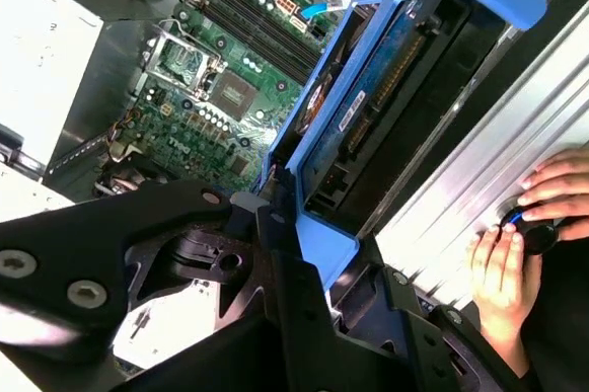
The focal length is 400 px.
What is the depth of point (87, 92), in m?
0.32
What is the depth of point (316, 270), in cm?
9.8
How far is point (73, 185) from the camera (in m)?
0.35
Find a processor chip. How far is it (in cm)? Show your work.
Pixel: (234, 94)
Endpoints: (216, 84), (250, 106)
Size in the image = sqrt((250 - 216)^2 + (106 - 84)^2) = 40 px
Actual size: about 4.2 cm
Distance from the camera = focal length * actual size / size in the image = 400 * 4.2 / 40 = 42.0 cm
